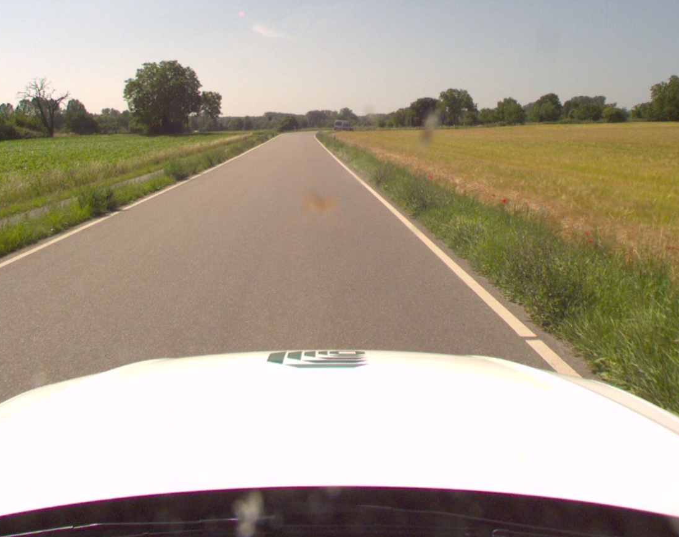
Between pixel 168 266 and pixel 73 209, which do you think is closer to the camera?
pixel 168 266

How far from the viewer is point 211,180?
59.6 feet

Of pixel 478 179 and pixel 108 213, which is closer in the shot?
pixel 108 213

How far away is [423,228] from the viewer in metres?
9.21

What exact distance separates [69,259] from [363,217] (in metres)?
4.74

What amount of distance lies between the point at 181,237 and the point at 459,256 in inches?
156

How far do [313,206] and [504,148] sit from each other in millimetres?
29751

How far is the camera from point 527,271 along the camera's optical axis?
5.60 metres

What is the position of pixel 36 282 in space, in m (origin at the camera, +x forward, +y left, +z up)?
(6.36, 3.21, -0.15)

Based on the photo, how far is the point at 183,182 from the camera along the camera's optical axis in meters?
18.0

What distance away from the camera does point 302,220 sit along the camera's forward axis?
998cm

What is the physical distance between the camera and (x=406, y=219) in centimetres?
1007

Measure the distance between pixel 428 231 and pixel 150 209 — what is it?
19.3ft

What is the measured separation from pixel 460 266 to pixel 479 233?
31.9 inches

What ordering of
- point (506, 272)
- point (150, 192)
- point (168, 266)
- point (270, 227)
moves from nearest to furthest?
1. point (506, 272)
2. point (168, 266)
3. point (270, 227)
4. point (150, 192)

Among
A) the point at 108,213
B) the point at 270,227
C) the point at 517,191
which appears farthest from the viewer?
the point at 517,191

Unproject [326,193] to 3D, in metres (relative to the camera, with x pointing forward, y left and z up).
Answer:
(13.87, 0.32, 1.70)

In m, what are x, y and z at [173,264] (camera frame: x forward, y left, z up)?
(6.93, 1.92, 0.04)

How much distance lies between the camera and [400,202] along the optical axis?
39.3 feet

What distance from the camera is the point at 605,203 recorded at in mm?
11974

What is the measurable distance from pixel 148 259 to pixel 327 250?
7.18ft

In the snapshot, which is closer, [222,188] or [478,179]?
[222,188]

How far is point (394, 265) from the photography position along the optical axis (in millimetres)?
6793
